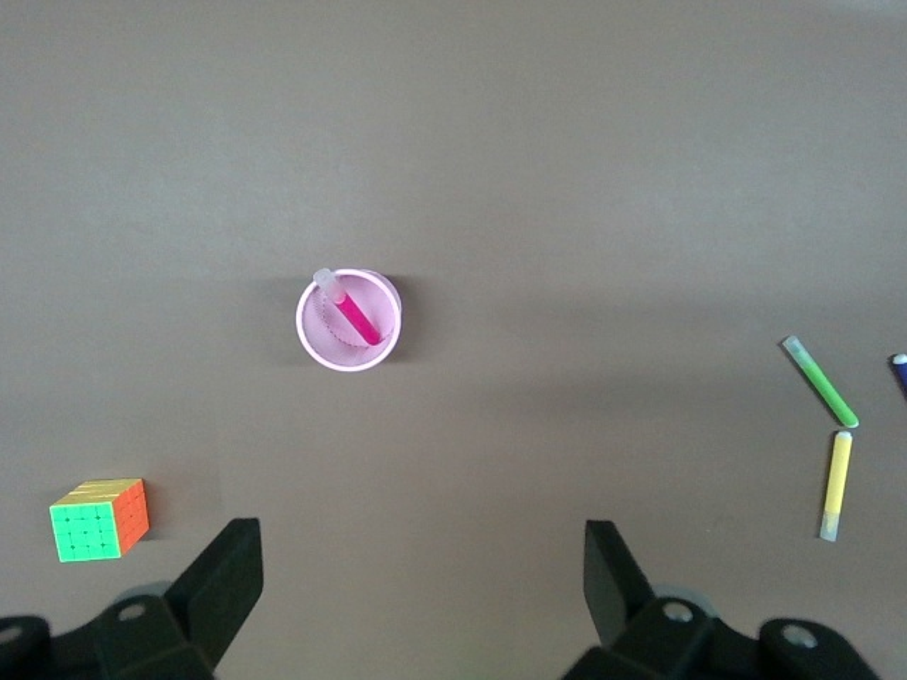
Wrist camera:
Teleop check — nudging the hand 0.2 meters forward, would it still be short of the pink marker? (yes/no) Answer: yes
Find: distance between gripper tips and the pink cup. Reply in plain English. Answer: The Euclidean distance from the gripper fingertips to the pink cup is 0.415 meters.
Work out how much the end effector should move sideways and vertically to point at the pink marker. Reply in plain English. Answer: To point right at the pink marker, I need to shift 0.099 meters to the left and 0.091 meters up.
